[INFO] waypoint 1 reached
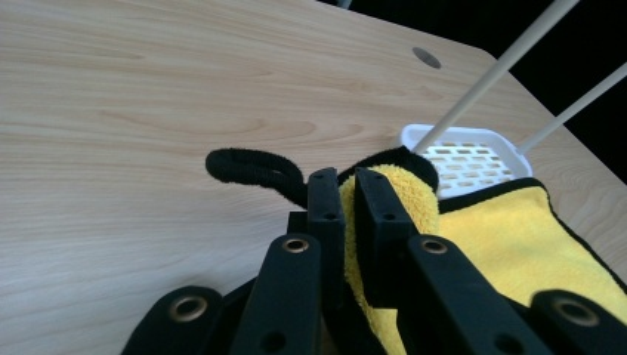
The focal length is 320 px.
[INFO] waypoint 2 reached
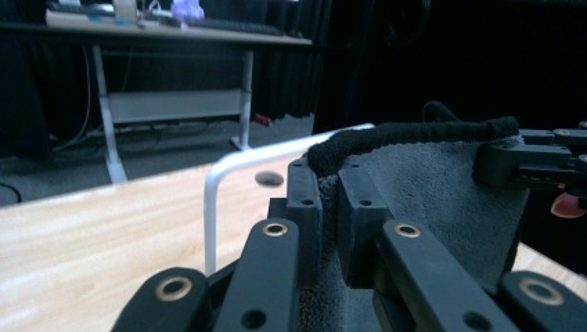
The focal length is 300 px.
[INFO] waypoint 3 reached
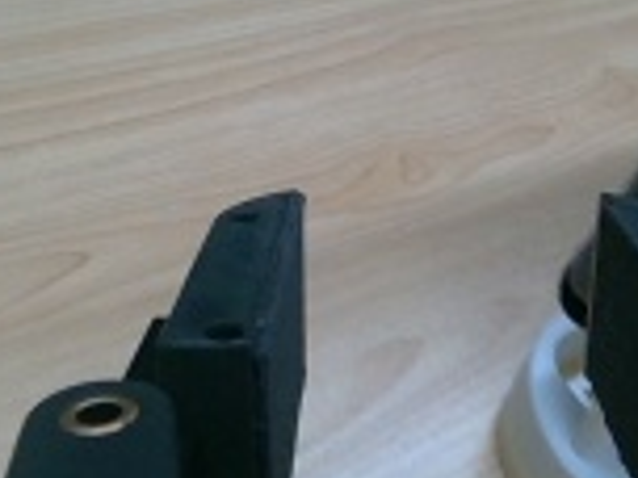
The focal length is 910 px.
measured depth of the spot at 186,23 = 0.33 m.
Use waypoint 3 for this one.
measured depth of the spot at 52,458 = 0.06 m.
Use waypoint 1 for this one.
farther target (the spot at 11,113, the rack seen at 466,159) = The rack seen at 466,159.
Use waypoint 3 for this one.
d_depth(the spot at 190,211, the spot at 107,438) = 0.20 m.
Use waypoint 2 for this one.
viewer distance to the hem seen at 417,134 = 0.15 m.
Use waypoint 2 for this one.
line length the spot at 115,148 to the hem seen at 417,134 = 1.65 m.
